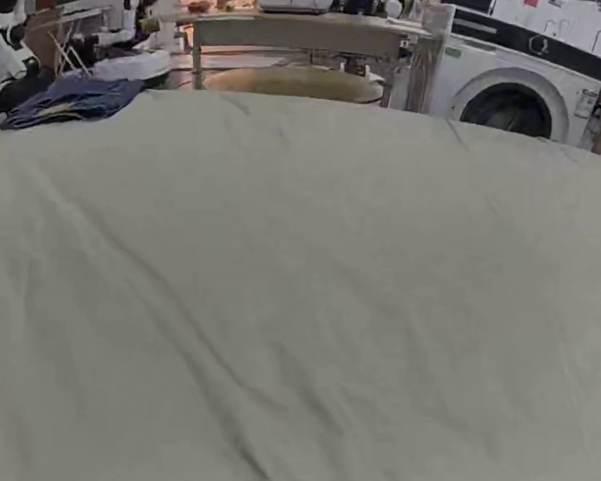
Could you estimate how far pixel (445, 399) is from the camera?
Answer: About 253 mm.
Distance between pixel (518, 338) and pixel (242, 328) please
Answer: About 230 mm.
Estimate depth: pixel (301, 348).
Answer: About 288 mm.
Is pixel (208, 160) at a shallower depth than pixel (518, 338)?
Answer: No.
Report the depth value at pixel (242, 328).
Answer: About 303 mm.
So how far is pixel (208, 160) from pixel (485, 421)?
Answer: About 474 mm.
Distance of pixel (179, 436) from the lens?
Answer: About 225 mm.
